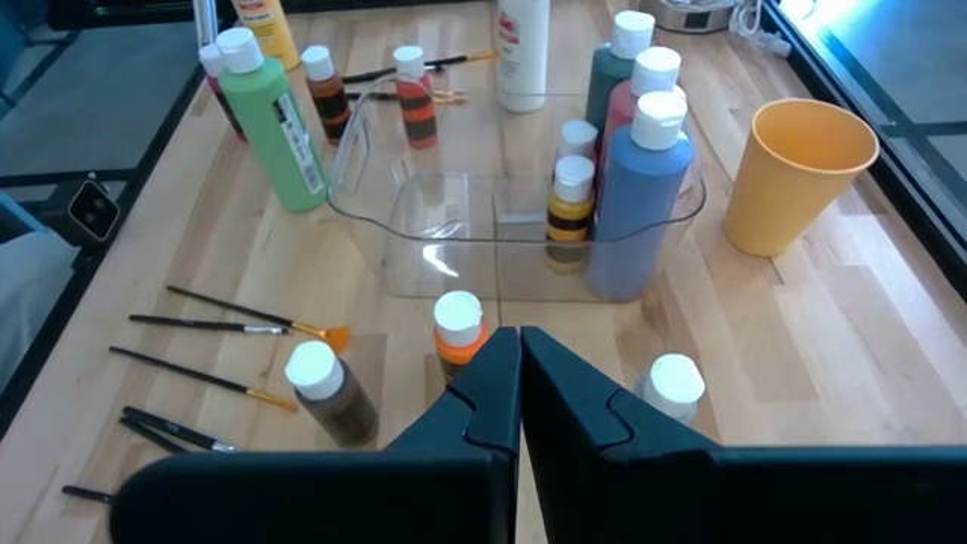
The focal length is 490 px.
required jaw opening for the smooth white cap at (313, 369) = 3.1 cm
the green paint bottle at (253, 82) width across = 4.8 cm
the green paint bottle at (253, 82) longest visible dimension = 16.1 cm
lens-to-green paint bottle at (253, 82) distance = 36.6 cm
